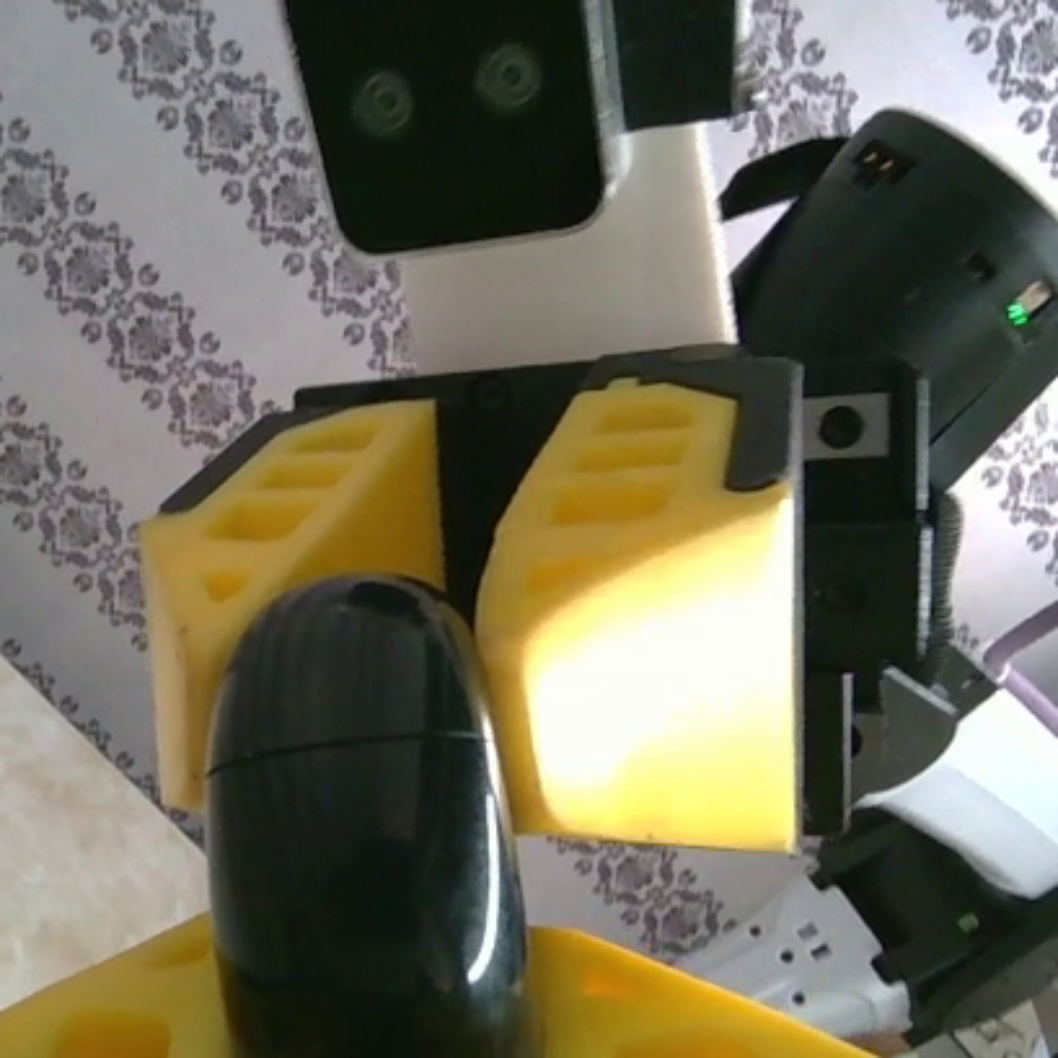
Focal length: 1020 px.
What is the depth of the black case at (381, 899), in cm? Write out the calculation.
Physical size ~ 2.1 cm
Opposite edges: (212, 923), (519, 881)
Size in pixels = sqrt((519 - 212)**2 + (923 - 881)**2) = 310 px
Depth = focal length * physical size / size in pixels = 1020 * 2.1 / 310 = 6.9 cm
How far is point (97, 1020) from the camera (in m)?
0.072
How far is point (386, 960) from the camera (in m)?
0.062
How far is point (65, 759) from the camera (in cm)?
65.9
